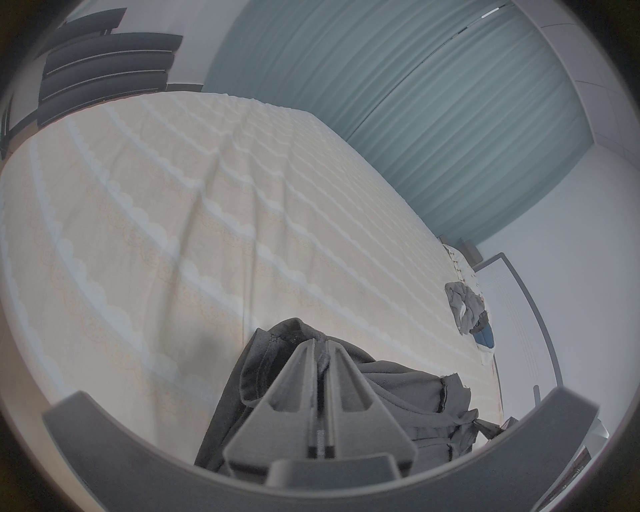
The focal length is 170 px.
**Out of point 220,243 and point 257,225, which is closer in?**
point 220,243

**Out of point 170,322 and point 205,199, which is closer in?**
point 170,322

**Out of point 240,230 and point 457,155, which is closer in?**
point 240,230

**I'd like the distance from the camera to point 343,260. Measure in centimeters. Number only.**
28.4

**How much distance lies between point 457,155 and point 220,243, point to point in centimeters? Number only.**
172.7

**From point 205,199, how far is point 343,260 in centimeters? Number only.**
21.8

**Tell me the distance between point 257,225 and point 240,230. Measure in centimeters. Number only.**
2.6

